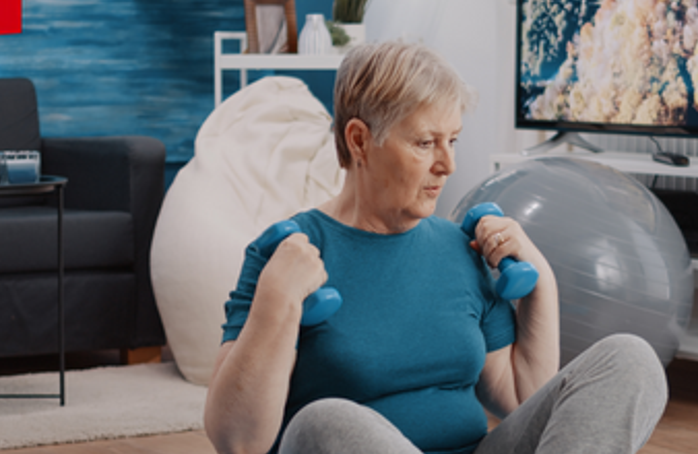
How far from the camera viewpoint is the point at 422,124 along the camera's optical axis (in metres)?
1.85

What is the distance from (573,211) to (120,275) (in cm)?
150

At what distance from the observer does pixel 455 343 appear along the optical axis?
1.93m

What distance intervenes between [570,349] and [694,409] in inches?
19.0

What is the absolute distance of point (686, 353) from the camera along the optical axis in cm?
367

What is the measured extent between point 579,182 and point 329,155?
4.00 feet

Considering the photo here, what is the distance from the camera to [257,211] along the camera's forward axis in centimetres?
426

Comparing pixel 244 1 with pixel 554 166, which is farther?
pixel 244 1

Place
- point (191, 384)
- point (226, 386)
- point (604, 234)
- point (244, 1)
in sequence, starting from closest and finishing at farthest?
point (226, 386)
point (604, 234)
point (191, 384)
point (244, 1)

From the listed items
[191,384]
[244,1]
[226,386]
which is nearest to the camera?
[226,386]

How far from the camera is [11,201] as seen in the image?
4.59 metres

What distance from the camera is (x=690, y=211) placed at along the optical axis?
390cm

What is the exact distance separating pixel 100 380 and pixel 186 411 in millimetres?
513

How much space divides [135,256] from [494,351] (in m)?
2.39

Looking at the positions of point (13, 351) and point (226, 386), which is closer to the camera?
point (226, 386)

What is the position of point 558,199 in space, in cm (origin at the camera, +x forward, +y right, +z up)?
(340, 50, 7)

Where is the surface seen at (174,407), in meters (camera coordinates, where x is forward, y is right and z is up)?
(3.63, -0.43, -0.45)

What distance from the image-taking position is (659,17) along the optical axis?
12.5 feet

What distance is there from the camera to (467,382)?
198cm

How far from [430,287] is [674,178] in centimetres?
250

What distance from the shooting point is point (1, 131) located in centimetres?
466

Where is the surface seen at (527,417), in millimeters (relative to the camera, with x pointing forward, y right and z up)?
(1941, 242, -259)

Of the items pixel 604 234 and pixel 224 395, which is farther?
pixel 604 234
